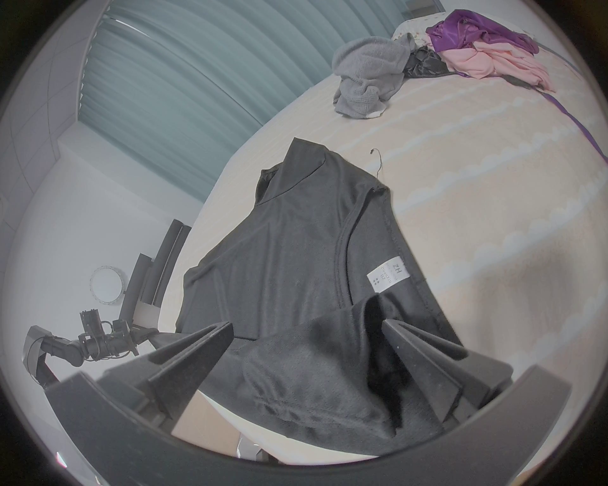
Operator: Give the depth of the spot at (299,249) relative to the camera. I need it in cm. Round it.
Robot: 20 centimetres
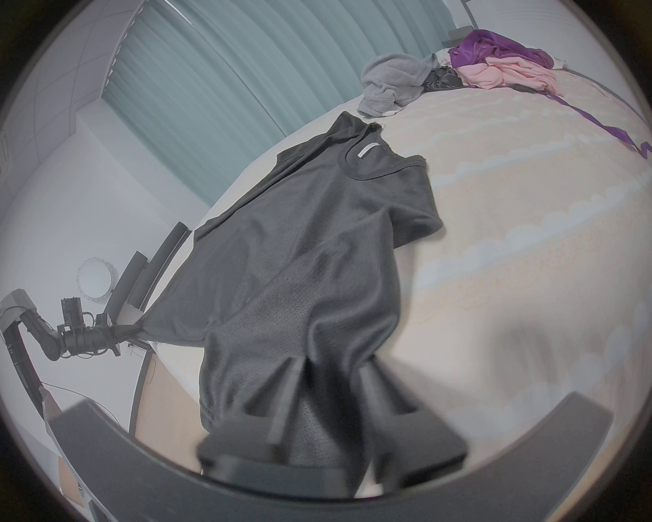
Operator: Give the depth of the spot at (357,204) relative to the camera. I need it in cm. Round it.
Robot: 16 centimetres
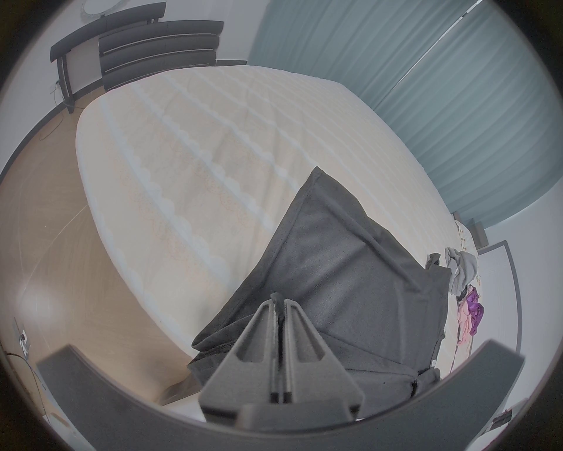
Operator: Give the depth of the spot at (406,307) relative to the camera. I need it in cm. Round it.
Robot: 22 centimetres
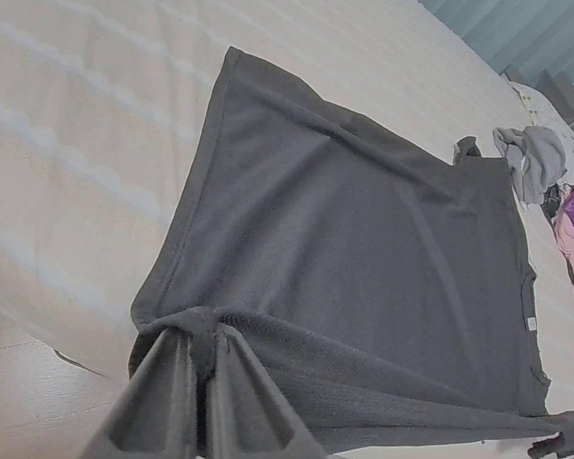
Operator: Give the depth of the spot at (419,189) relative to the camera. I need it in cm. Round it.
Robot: 40 centimetres
